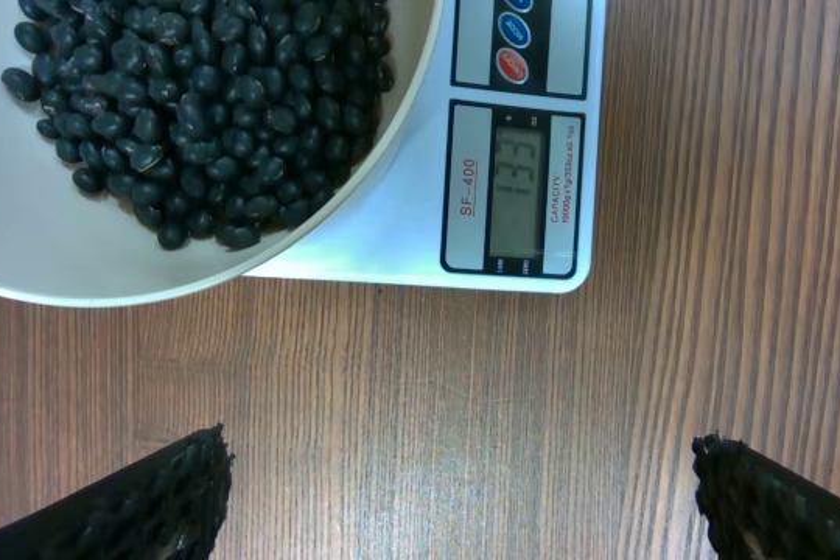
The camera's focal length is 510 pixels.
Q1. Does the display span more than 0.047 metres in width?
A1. Nope.

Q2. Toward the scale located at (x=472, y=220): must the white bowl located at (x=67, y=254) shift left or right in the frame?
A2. right

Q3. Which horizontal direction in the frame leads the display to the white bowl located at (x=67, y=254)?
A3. left

